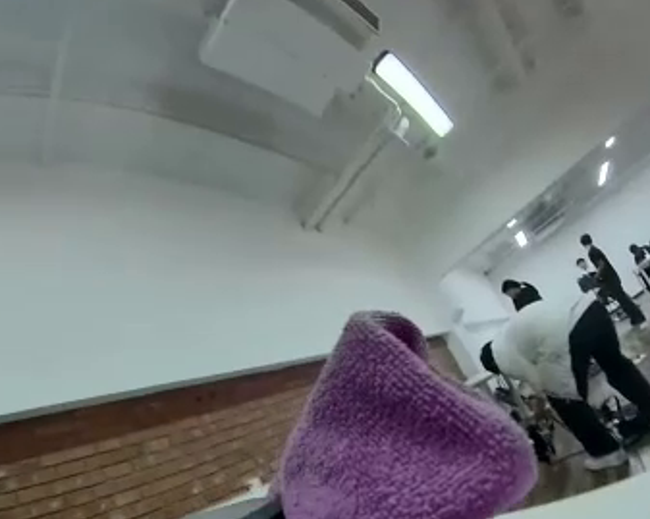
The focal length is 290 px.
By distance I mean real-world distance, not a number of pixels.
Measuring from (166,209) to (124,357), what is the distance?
1.113 m

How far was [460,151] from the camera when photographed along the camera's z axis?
11.835 feet

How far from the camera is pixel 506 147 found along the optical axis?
3279 mm

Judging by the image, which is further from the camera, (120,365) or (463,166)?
(463,166)

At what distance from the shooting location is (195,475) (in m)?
0.959

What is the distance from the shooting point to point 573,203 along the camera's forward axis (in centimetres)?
560.1

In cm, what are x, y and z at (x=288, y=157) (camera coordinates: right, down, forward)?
(-29.7, -86.3, 252.8)

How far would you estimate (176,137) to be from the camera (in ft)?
6.398

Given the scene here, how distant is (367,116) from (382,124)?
508mm

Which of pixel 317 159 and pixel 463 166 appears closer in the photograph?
pixel 317 159

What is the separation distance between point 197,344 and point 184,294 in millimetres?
311

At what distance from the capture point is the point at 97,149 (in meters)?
1.688

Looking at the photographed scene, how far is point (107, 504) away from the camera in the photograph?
26.72 inches

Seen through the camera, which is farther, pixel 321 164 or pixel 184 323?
pixel 321 164

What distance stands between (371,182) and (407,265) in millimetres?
1151

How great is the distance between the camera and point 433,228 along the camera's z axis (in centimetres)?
382.2

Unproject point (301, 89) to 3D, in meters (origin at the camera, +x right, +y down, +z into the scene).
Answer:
(-0.131, -1.043, 1.795)

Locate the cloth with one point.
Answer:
(388, 475)
